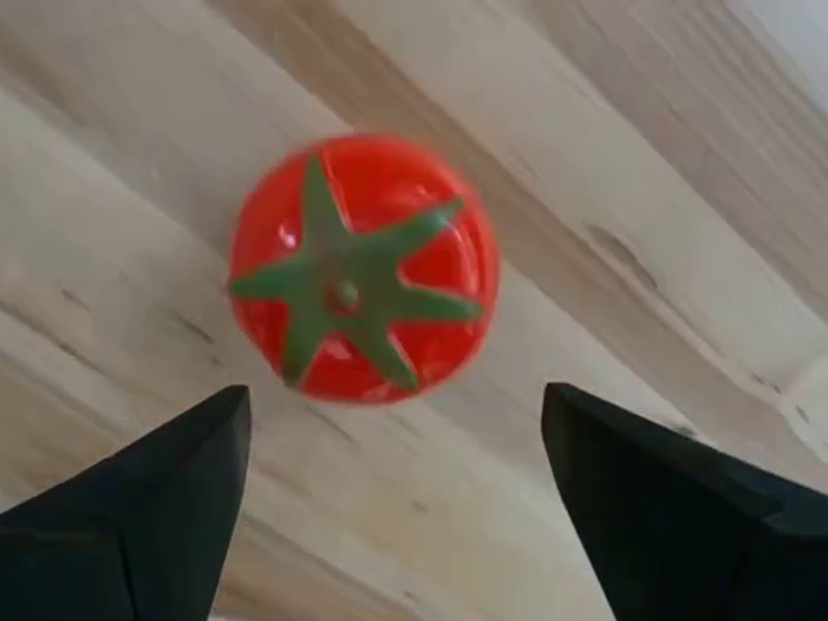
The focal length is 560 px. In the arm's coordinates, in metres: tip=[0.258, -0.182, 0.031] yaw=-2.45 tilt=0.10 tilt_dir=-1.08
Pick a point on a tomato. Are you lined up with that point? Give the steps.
Tomato: at (364, 269)
Where the gripper would land: (404, 406)
Gap right in the picture ≈ -0.008 m
Gap up in the picture ≈ 0.028 m
Picture right, in the arm's axes = (cos(yaw), sin(yaw)) = (cos(-2.45), sin(-2.45)) = (-0.770, -0.638)
Picture up, in the arm's axes = (-sin(yaw), cos(yaw)) = (0.638, -0.770)
Move = gap right × picture right + gap up × picture up = -0.008 × (-0.770, -0.638) + 0.028 × (0.638, -0.770) = (0.024, -0.016) m
Target = tip + move = (0.258, -0.182) + (0.024, -0.016) = (0.282, -0.198) m
Distance to move = √(0.024² + (-0.016)²) = 0.029 m
Lined up (within 0.02 m)? 0.029 ≥ 0.02, so no
